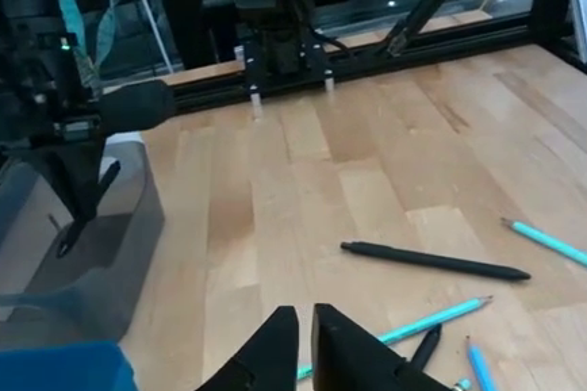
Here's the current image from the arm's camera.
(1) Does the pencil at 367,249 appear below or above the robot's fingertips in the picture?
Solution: above
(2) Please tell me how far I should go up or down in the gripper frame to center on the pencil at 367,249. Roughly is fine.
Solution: 7 cm down
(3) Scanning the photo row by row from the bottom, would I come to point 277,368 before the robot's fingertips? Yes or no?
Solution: yes
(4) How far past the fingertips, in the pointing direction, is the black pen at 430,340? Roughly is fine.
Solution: 16 cm
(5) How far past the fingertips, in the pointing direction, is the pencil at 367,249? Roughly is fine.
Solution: 25 cm
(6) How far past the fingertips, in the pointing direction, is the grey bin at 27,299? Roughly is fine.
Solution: 17 cm
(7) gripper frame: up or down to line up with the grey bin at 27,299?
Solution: down
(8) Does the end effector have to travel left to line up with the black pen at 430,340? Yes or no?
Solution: no
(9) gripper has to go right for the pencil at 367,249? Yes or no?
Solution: yes
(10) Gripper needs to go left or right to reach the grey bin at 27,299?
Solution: left
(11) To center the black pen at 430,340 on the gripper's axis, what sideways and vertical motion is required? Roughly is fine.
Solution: 10 cm to the right / 11 cm down
